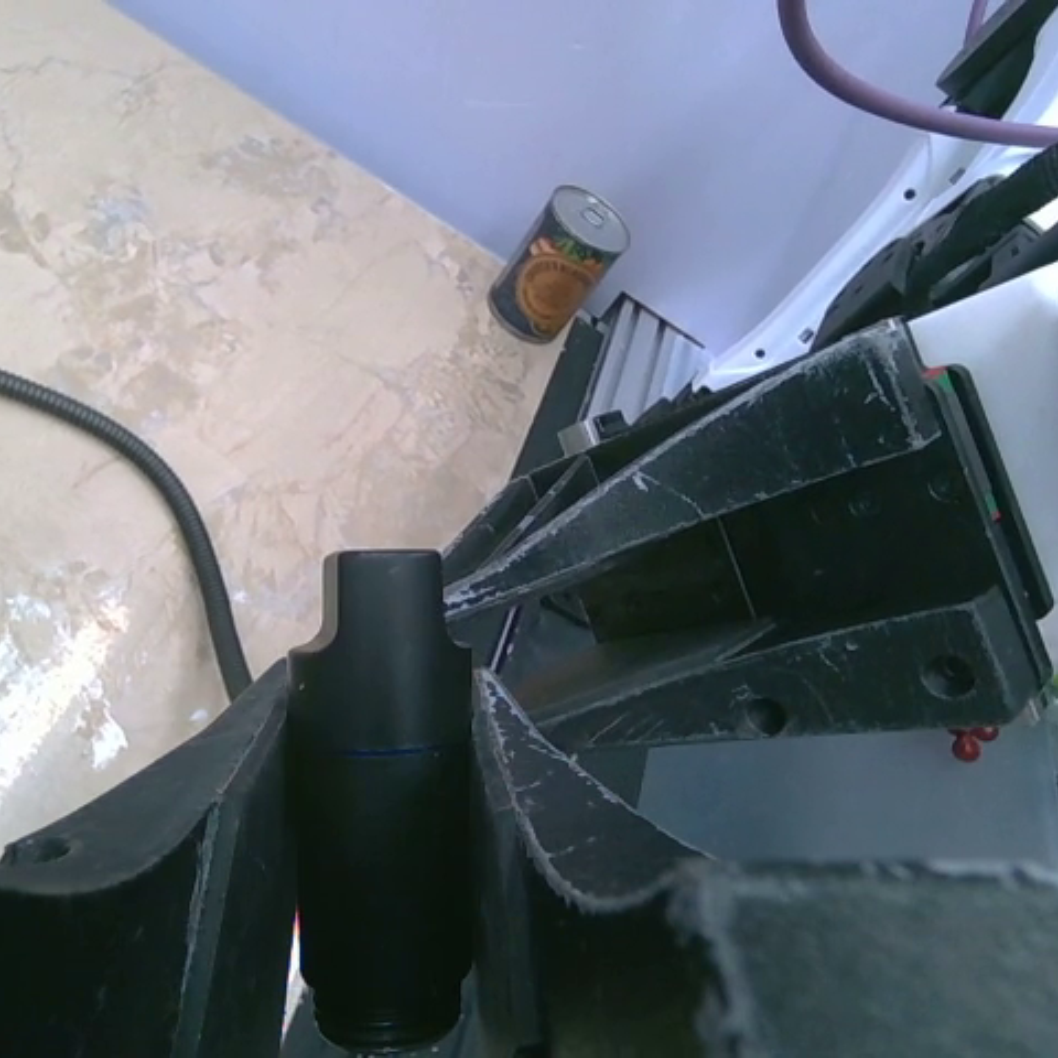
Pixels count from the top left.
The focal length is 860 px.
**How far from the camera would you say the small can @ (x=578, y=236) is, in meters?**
0.664 meters

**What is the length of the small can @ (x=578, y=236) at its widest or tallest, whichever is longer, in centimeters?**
12.9 centimeters

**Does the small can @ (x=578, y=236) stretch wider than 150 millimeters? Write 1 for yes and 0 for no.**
0

